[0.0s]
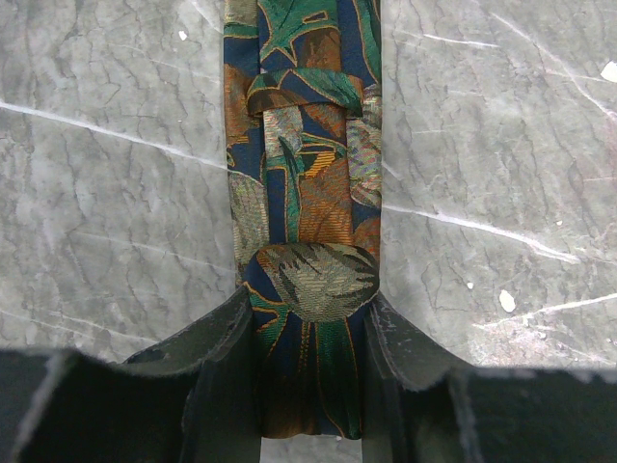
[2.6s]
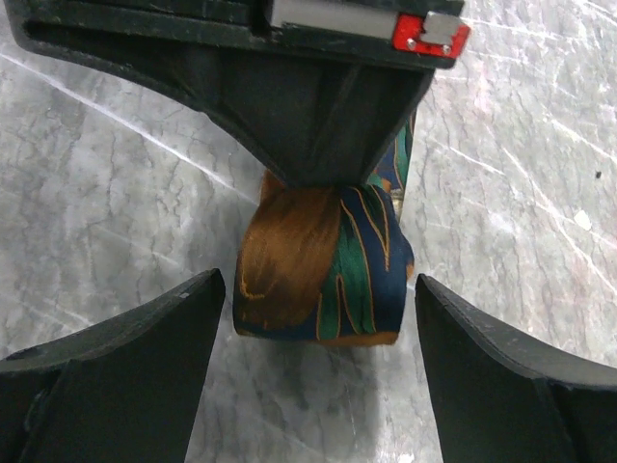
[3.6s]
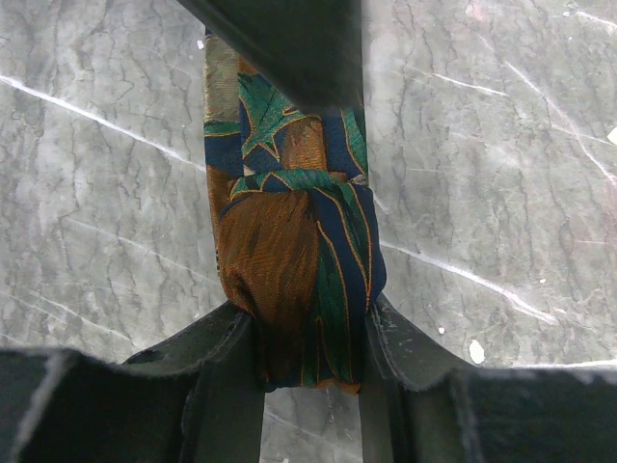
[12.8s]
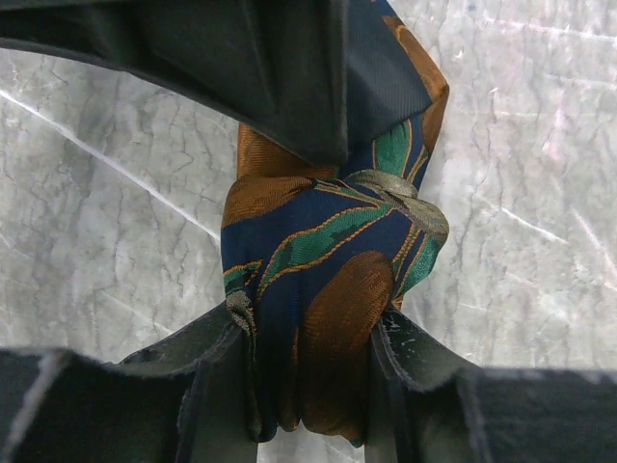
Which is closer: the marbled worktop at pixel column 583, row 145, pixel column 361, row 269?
pixel column 361, row 269
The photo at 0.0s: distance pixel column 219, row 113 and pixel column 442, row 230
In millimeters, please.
102
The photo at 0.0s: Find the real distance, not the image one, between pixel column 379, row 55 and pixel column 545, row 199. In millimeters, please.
88
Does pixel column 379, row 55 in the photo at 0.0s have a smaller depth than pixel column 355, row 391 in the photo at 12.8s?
nope
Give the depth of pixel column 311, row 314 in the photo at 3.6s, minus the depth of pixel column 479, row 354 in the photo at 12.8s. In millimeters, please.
-43
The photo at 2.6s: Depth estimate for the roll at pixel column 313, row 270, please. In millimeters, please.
126
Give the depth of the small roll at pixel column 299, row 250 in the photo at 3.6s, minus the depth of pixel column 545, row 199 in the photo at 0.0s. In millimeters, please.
-43
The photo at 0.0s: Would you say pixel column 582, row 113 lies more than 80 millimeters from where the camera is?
yep
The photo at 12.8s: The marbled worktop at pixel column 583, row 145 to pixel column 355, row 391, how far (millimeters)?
148
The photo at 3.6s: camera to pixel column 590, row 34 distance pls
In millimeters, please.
170
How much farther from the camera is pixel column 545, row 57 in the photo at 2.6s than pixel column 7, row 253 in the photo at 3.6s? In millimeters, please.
60
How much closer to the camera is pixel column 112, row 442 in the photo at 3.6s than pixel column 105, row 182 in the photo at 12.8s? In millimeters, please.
141
